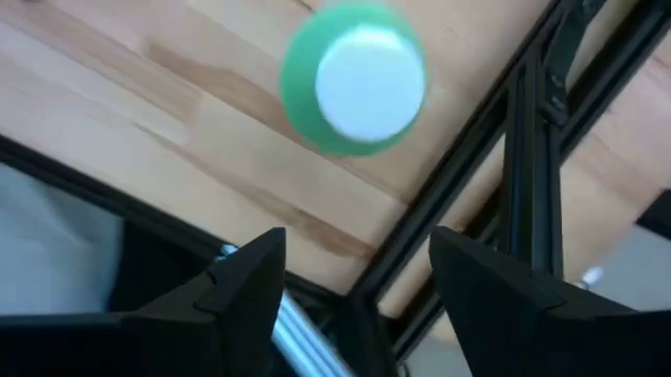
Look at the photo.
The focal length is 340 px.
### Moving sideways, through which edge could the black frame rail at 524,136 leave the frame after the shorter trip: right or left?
right

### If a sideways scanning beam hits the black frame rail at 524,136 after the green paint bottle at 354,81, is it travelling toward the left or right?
right

